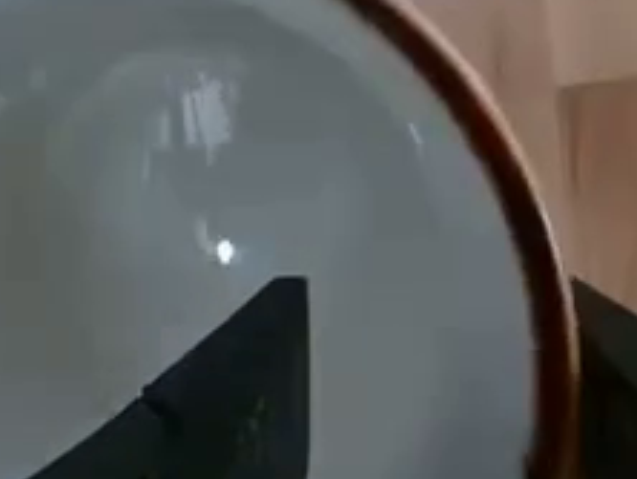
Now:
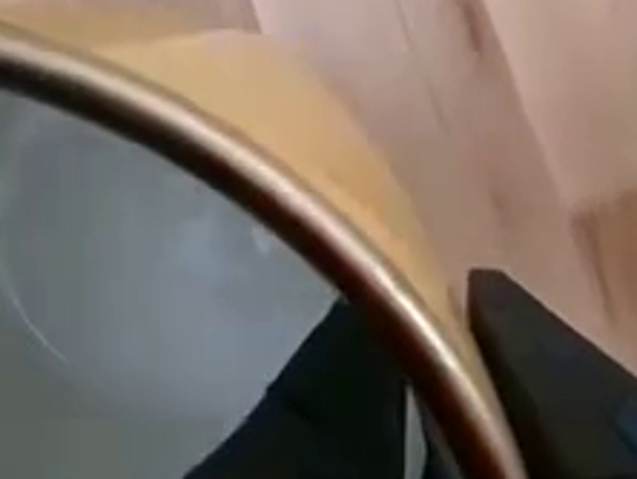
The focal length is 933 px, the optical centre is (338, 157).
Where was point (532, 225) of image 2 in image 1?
[522, 91]
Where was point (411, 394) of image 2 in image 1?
on the gripper
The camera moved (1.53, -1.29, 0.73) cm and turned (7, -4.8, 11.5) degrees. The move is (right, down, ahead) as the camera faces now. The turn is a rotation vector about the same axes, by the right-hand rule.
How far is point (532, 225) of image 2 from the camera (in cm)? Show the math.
Same point in image 1: (522, 91)
Lens distortion: small
With the camera's turn undone = (522, 91) rotated by (-7, 4.8, -11.5) degrees = (598, 160)
Shift in x = 598 - 532 = 66 px
Pixels from centre = 598 - 338 = 260 px
Depth = (focal length * move right - pixels from centre * move ahead) / shift = (933 * 1.53 - 260 * 0.73) / 66 = (1427.49 - 189.8) / 66 = 1237.69 / 66 = 18.8 cm
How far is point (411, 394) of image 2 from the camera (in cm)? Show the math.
Same point in image 1: it moves with the camera, so can't triangulate
Depth: about 7.1 cm
